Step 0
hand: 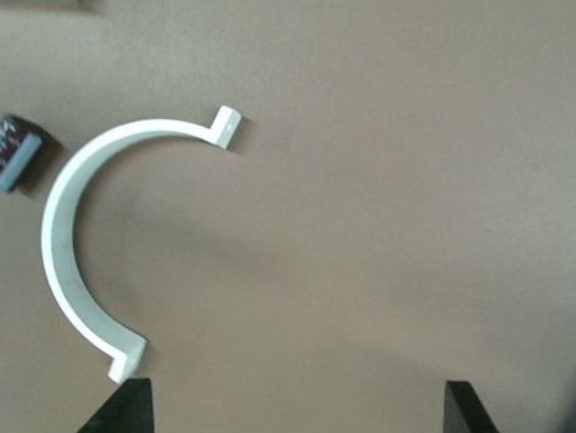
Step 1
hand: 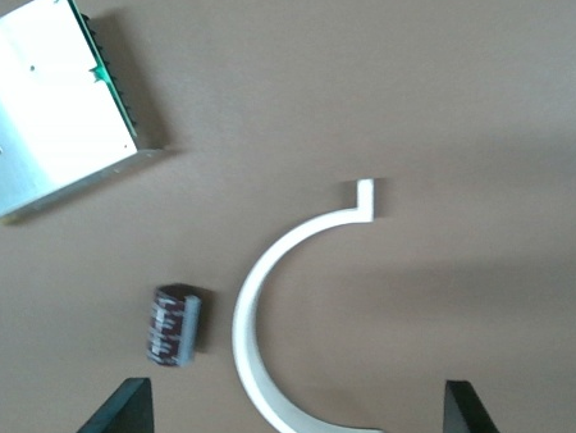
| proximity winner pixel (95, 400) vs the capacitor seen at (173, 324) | capacitor seen at (173, 324) |
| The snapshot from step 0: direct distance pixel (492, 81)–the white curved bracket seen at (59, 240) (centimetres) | 30.9 |
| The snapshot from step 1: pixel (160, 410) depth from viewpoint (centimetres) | 36.0 |
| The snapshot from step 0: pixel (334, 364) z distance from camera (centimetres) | 34.5 |
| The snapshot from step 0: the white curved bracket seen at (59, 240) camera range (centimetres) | 35.1 |
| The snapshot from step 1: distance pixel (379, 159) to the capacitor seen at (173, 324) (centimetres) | 16.6 |
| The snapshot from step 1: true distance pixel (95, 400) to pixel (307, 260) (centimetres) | 18.8 |
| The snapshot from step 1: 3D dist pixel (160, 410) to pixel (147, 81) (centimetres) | 22.8 |
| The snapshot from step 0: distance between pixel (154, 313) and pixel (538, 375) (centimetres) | 27.2 |
